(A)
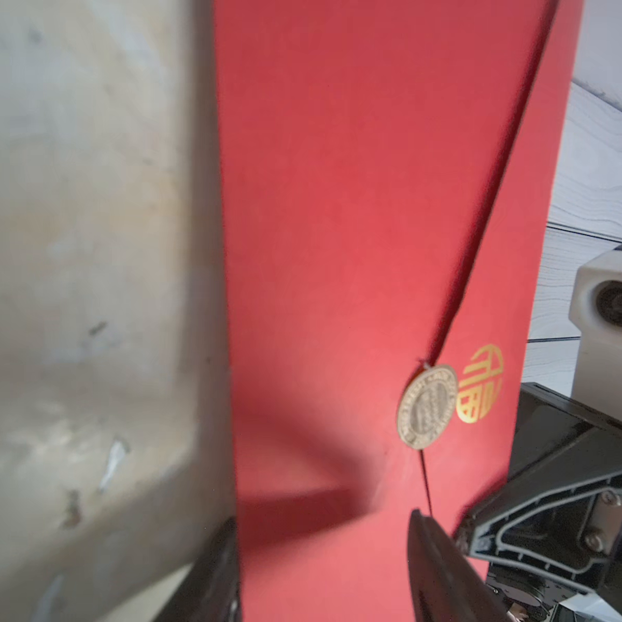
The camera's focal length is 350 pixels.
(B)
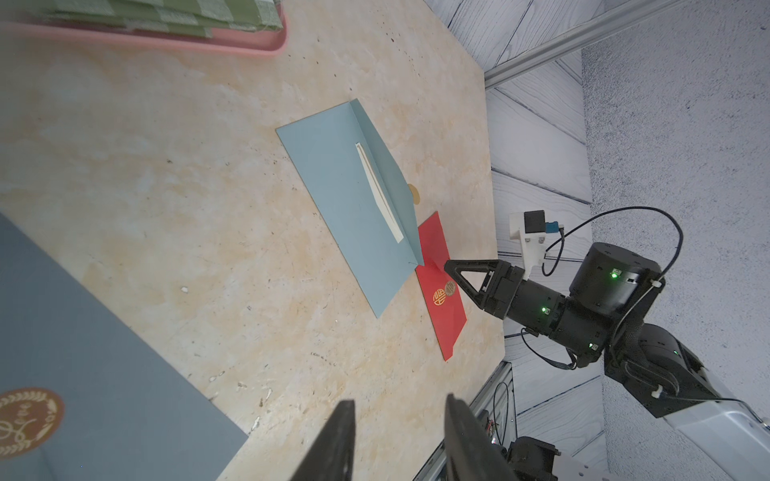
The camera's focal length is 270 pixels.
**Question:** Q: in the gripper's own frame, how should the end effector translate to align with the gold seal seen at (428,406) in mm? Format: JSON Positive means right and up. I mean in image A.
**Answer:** {"right_mm": 32, "up_mm": 23}

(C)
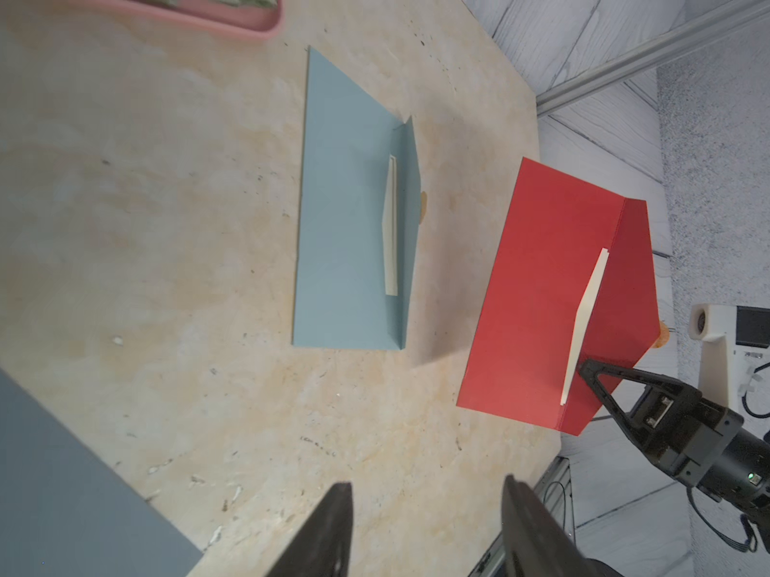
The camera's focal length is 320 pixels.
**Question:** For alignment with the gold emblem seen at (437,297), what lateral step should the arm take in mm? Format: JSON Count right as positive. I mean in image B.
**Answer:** {"right_mm": 76}

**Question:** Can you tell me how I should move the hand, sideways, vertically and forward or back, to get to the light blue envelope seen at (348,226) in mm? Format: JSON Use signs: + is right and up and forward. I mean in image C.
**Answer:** {"right_mm": -61, "up_mm": 21, "forward_mm": 211}

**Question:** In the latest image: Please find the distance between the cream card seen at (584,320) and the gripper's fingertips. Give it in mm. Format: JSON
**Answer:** {"estimate_mm": 247}

